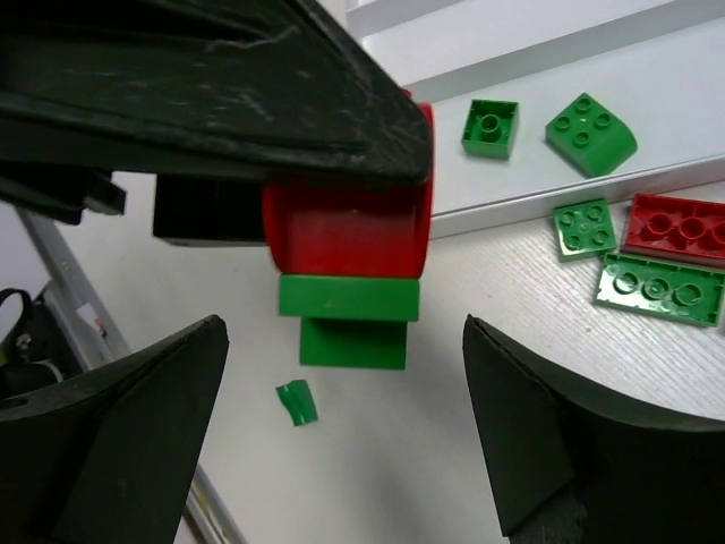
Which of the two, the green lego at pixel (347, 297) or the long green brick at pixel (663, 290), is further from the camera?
The long green brick lies farther out.
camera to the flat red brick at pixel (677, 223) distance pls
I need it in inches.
Roughly 10.1 in.
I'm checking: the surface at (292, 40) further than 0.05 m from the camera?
Yes
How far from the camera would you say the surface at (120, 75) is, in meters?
The camera is 0.071 m from the surface at (120, 75).
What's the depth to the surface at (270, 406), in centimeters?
Its depth is about 35.6 cm.
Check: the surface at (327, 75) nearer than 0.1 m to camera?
Yes
